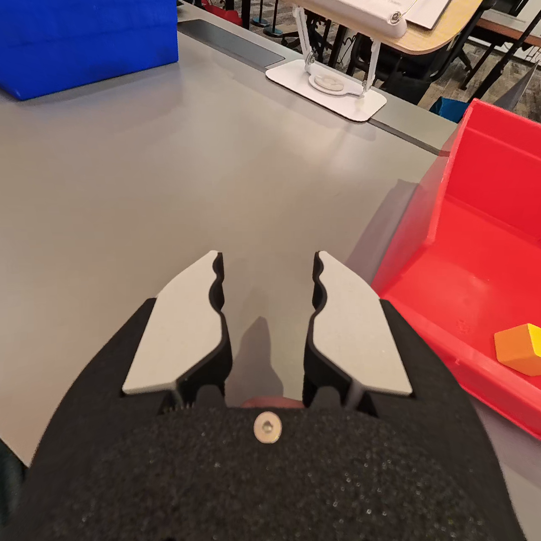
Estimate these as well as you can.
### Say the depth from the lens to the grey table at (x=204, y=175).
27.4 cm

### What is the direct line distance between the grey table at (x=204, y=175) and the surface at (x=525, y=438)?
38.4 cm

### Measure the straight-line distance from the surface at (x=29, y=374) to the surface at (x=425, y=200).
30.7 cm

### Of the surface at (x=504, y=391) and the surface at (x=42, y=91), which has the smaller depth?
the surface at (x=504, y=391)

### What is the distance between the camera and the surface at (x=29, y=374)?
14.8 cm

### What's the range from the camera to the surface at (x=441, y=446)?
5.0 cm

